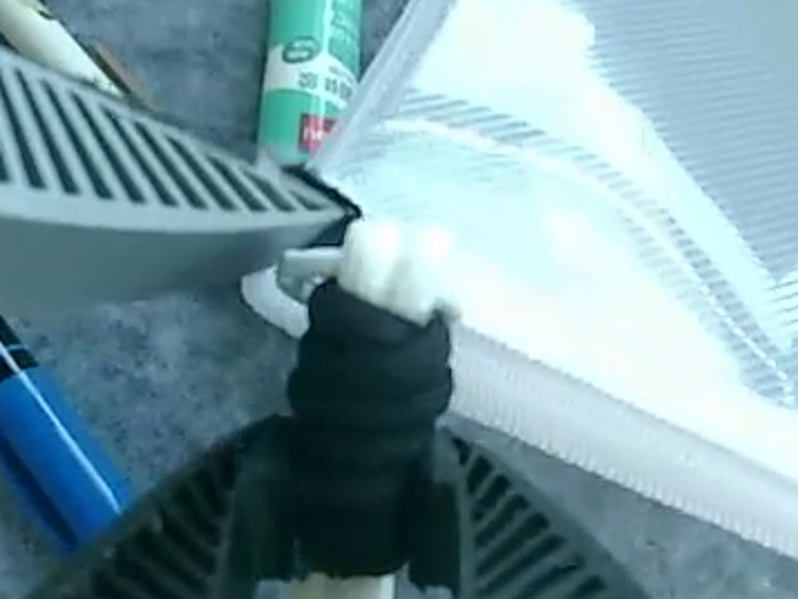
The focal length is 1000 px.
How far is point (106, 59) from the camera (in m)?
0.210
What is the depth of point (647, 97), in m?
0.224
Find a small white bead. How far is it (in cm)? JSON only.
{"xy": [385, 264], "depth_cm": 10.7}
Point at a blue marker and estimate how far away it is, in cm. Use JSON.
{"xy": [34, 441], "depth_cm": 16.9}
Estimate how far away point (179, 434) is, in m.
0.184
